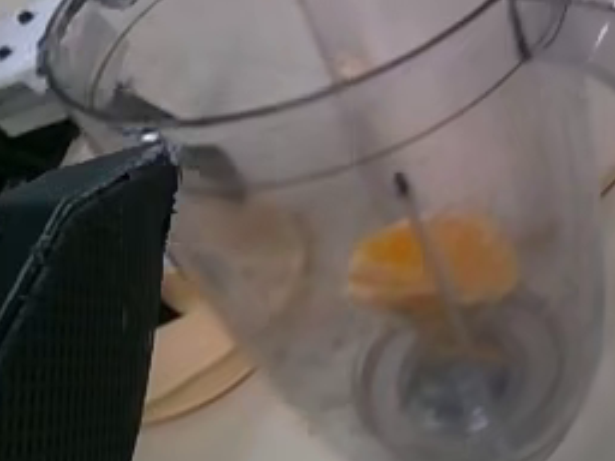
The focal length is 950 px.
farther from camera (point 452,310 vs point 611,447):
point 611,447
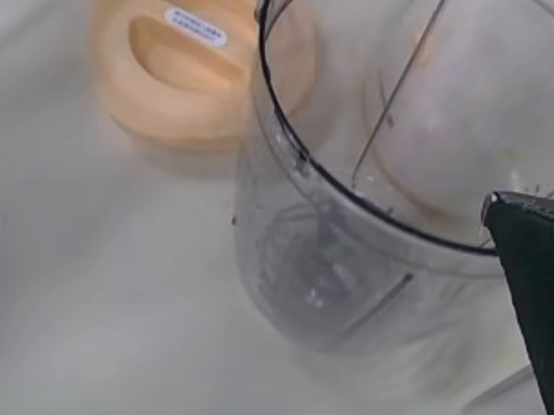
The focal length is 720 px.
farther from camera (point 536,264 vs point 79,127):
point 79,127
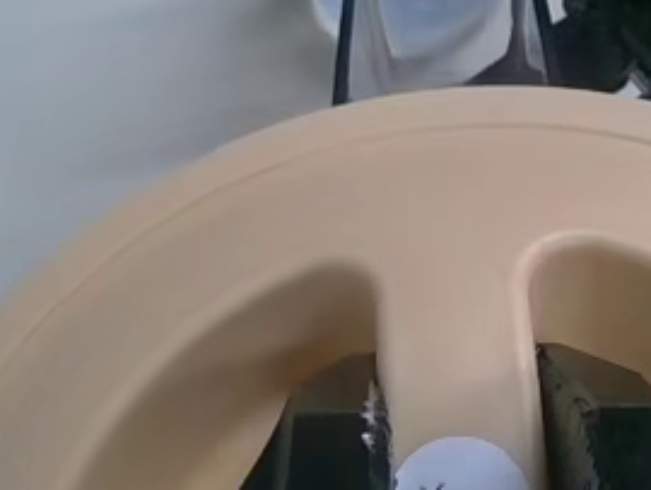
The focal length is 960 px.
farther from camera (point 157,66 vs point 642,264):
point 157,66
